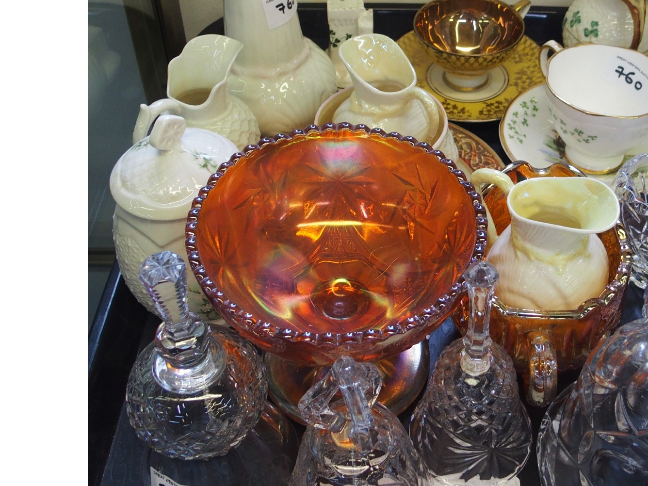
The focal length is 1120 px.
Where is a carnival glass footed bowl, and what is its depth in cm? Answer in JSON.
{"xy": [334, 242], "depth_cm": 71.2}
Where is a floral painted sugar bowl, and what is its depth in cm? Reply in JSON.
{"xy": [161, 199], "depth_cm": 65.7}
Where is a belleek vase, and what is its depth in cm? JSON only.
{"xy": [264, 8], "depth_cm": 74.9}
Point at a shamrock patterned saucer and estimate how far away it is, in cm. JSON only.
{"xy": [549, 147], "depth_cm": 84.3}
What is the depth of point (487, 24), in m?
0.918
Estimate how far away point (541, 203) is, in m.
0.660
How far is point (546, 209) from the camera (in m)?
0.662
